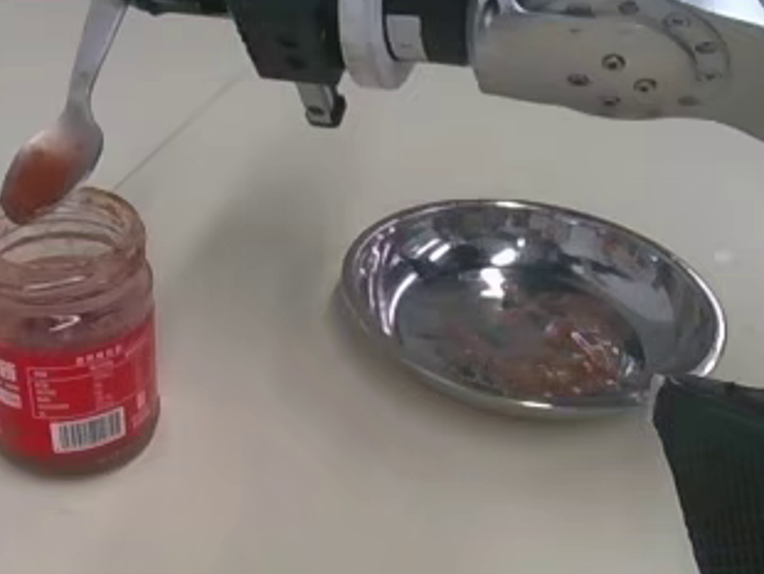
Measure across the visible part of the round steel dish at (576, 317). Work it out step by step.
True size ≈ 13.4 cm
Endpoints: (344, 275), (722, 344)
Size in the image = sqrt((722 - 344)^2 + (344 - 275)^2) = 384 px
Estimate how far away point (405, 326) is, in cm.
36.9
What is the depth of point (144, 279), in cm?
28.7
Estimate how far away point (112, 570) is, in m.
0.28
